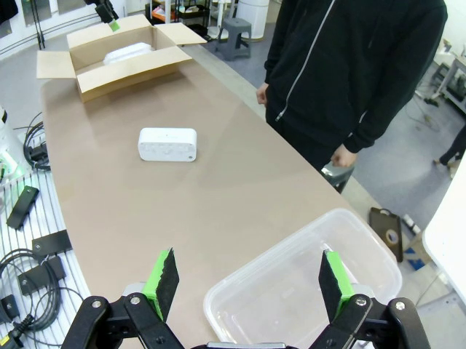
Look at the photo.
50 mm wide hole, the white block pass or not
no

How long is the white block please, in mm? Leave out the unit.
137

